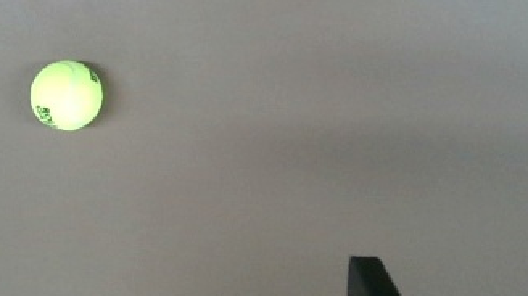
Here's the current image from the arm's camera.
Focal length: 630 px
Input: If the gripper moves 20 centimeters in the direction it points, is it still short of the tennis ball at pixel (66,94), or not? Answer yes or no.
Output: yes
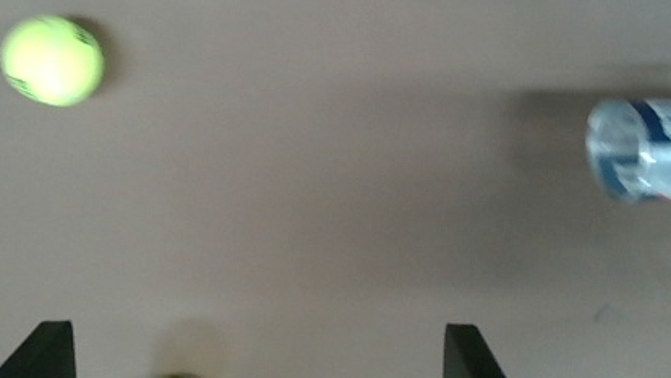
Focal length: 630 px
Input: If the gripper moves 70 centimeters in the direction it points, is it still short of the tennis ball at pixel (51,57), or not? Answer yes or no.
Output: no
